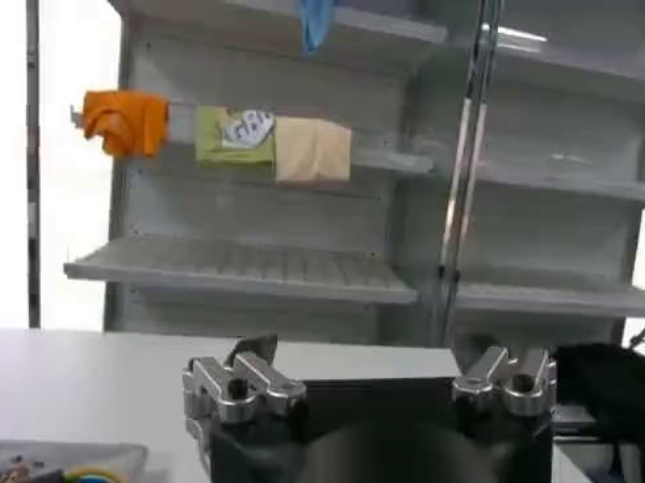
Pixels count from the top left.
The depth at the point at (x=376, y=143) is 1.52 m.
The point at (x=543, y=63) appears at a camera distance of 1.16 m.
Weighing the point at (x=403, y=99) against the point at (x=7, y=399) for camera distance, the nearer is the point at (x=7, y=399).
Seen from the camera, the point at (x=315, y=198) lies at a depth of 1.51 m.
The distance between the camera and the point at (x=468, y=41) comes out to 1.03 m.
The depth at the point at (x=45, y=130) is 1.61 m.
